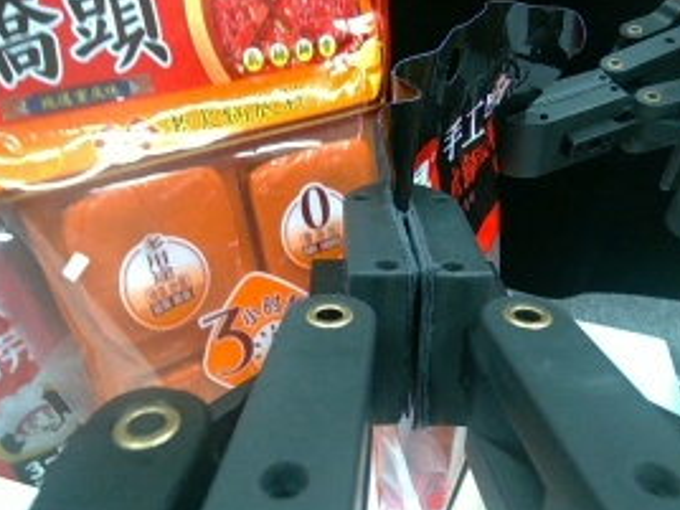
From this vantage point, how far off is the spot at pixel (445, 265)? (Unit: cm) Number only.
8.8
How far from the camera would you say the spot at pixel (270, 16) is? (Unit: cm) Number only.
21.4
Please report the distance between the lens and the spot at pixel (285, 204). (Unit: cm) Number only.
22.8
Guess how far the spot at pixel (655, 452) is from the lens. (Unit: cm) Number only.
5.0
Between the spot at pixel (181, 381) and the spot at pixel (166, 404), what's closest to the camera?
spot at pixel (166, 404)
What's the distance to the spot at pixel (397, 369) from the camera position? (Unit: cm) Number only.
8.8
